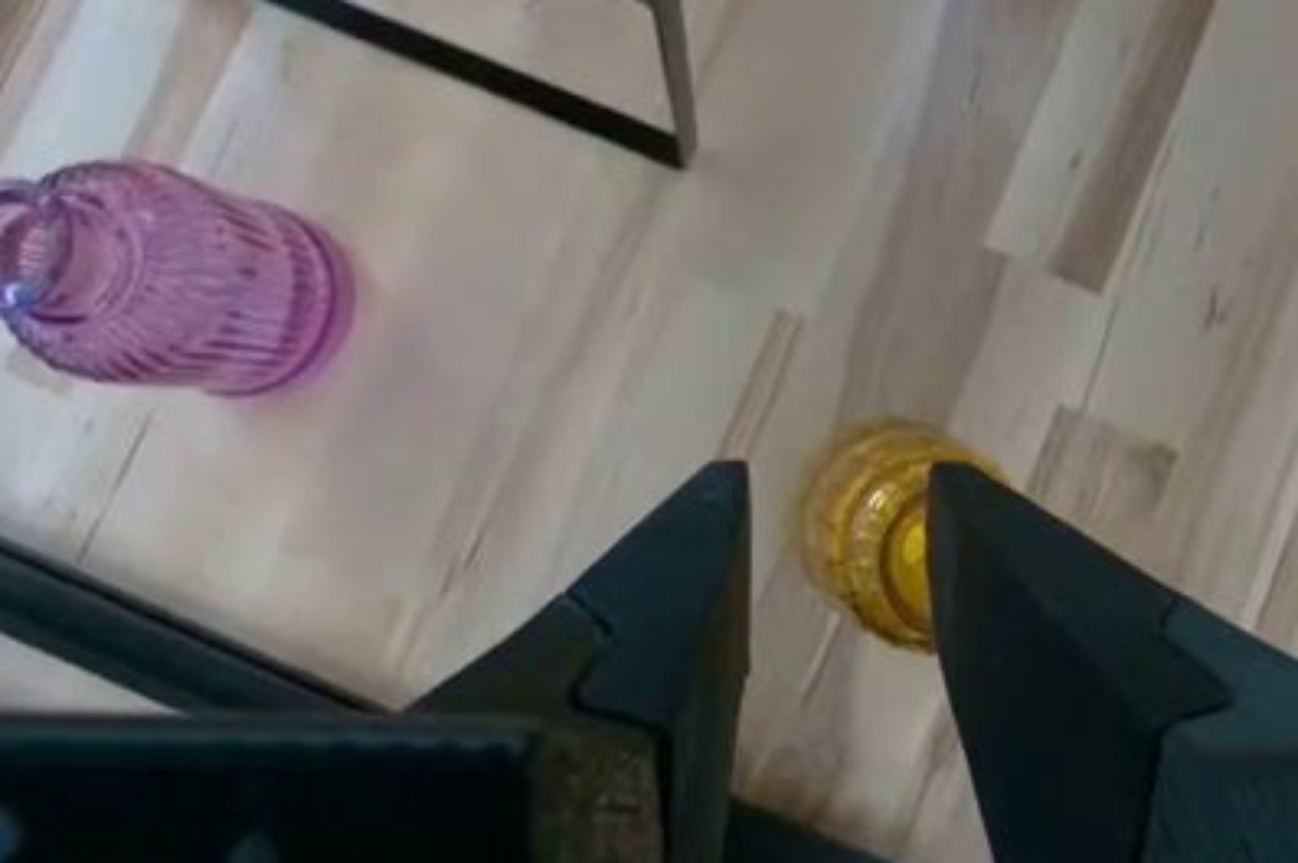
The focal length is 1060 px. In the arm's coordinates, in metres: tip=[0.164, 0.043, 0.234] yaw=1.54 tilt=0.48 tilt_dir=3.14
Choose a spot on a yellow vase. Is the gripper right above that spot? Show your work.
Yellow vase: pixel (868, 482)
Where the gripper would land: (799, 480)
Offset right in the image ≈ 0.016 m
Offset up in the image ≈ 0.000 m
Image right, in the arm's axes = (cos(yaw), sin(yaw)) = (cos(1.54), sin(1.54)) = (0.031, 1.000)
Image up, in the arm's axes = (-sin(yaw), cos(yaw)) = (-1.000, 0.031)
Move = offset right × image right + offset up × image up = 0.016 × (0.031, 1.000) + 0.000 × (-1.000, 0.031) = (0.000, 0.016) m
New position = tip + move = (0.164, 0.043) + (0.000, 0.016) = (0.164, 0.059) m
Length of the move = √(0.000² + 0.016²) = 0.016 m
Lined up (within 0.02 m)? 0.016 < 0.02, so yes
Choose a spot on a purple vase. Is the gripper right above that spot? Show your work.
Purple vase: pixel (165, 282)
Where the gripper would land: (799, 480)
Offset right in the image ≈ -0.165 m
Offset up in the image ≈ 0.051 m
Image right, in the arm's axes = (cos(yaw), sin(yaw)) = (cos(1.54), sin(1.54)) = (0.031, 1.000)
Image up, in the arm's axes = (-sin(yaw), cos(yaw)) = (-1.000, 0.031)
Move = offset right × image right + offset up × image up = -0.165 × (0.031, 1.000) + 0.051 × (-1.000, 0.031) = (-0.056, -0.163) m
New position = tip + move = (0.164, 0.043) + (-0.056, -0.163) = (0.108, -0.120) m
Length of the move = √((-0.056)² + (-0.163)²) = 0.172 m
Lined up (within 0.02 m)? 0.172 ≥ 0.02, so no
